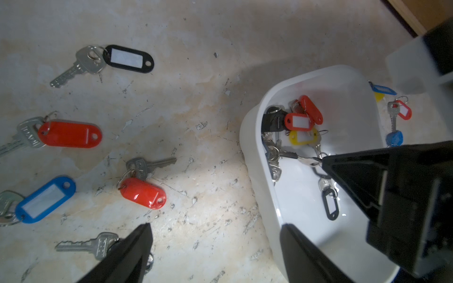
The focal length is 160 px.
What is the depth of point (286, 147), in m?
0.22
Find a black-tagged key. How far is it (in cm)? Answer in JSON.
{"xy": [121, 57], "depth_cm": 16.7}
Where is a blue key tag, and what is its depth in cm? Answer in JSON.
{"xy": [41, 202], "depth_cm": 14.5}
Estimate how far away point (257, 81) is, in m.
0.21
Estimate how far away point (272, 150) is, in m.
0.20
